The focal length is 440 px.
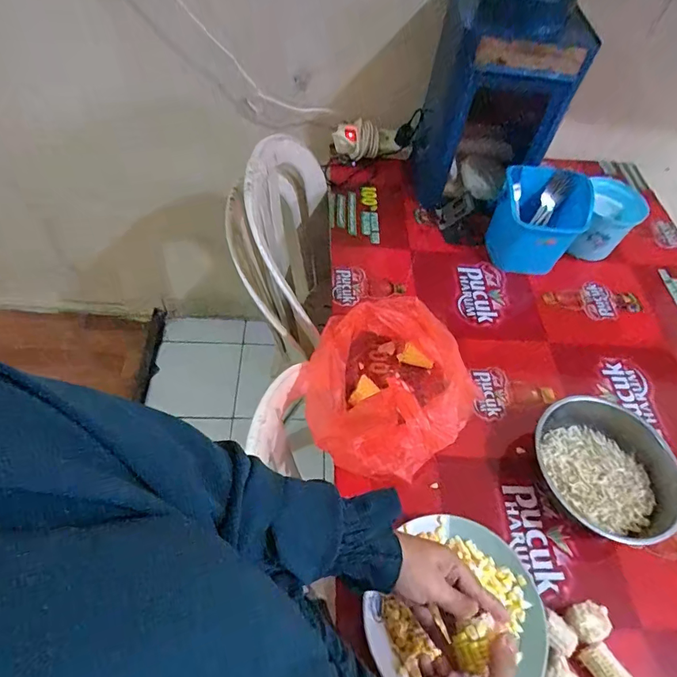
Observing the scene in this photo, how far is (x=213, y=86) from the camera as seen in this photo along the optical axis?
3.204 feet

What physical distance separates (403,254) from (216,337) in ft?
3.01

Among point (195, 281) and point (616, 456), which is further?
point (195, 281)

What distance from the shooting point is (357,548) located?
404 millimetres

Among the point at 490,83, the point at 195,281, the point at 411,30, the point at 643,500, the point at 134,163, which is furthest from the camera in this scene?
the point at 195,281

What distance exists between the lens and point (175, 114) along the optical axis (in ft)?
3.52

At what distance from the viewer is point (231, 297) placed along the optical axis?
1.58 m

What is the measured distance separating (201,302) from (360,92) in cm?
90.1

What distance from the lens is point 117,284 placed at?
151.5 cm

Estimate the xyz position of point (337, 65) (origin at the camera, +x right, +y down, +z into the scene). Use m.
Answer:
(-0.003, -0.550, 0.896)

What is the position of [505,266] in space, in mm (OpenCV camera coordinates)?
(334, -144, 888)

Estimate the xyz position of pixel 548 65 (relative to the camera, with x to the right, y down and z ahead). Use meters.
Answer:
(0.362, -0.471, 0.768)

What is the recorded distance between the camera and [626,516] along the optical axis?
595 mm

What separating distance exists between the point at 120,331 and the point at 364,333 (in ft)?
3.88

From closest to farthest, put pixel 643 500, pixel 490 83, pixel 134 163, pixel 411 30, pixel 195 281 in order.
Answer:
1. pixel 643 500
2. pixel 490 83
3. pixel 411 30
4. pixel 134 163
5. pixel 195 281

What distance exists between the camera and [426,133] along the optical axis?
980 millimetres

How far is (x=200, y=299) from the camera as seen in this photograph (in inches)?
62.58

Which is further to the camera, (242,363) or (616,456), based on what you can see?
(242,363)

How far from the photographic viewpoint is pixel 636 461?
657mm

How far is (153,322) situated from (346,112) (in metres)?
1.00

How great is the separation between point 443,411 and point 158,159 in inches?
44.86

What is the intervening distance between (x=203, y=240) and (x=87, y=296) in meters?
0.51

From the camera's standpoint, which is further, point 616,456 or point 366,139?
point 366,139
